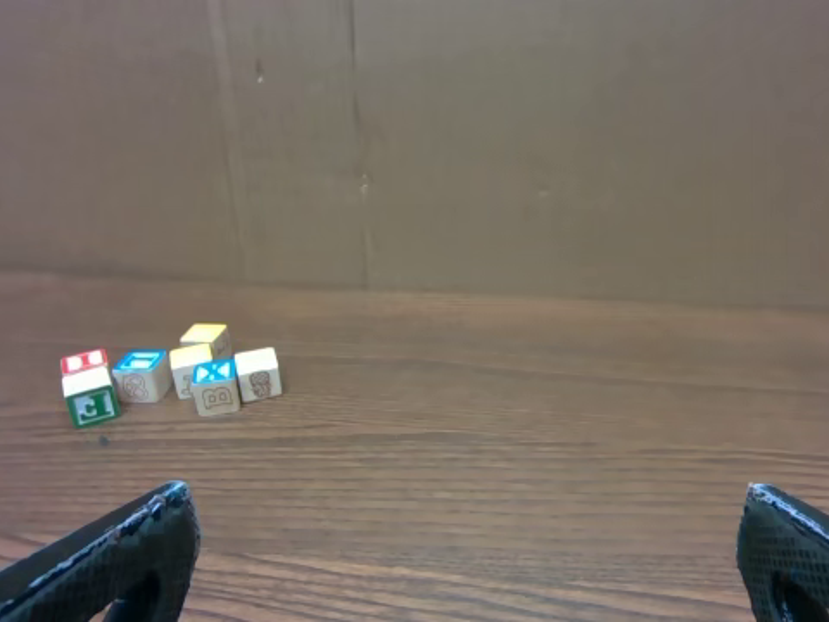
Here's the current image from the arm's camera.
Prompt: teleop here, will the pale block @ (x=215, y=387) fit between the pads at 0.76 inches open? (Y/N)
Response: N

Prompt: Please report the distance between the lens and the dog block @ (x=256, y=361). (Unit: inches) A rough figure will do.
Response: The image puts the dog block @ (x=256, y=361) at a depth of 17 inches.

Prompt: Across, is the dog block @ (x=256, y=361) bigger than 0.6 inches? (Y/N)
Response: Y

